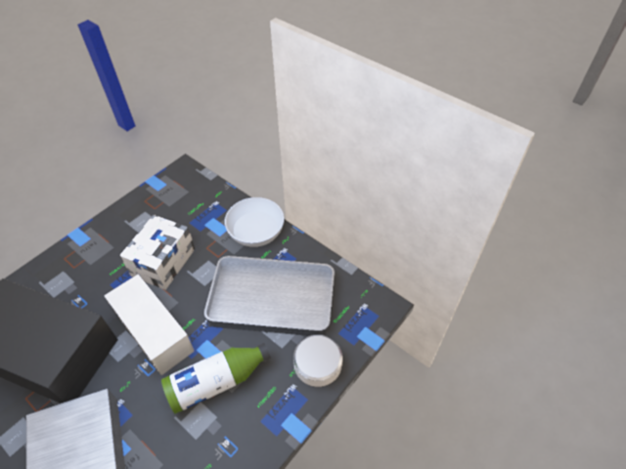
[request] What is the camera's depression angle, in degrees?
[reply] About 52°
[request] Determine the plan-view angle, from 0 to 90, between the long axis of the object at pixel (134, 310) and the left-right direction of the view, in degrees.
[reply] About 48°
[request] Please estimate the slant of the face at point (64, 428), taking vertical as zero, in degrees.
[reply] About 90°
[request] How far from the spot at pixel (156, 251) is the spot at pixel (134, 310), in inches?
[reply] About 5 in
